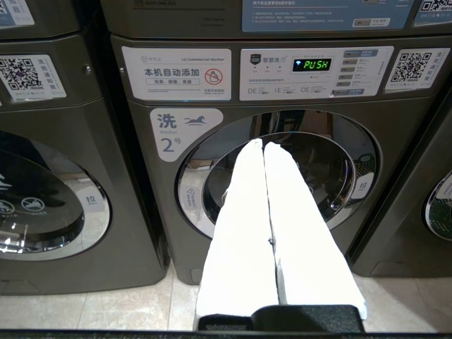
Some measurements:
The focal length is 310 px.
Prompt: Would the drying-instruction label at (174, 74) make it through a 45mm-wide passage?
(A) Yes
(B) No
Response: B

Prompt: longest dimension the drying-instruction label at (174, 74)
(A) 188mm
(B) 106mm
Response: A

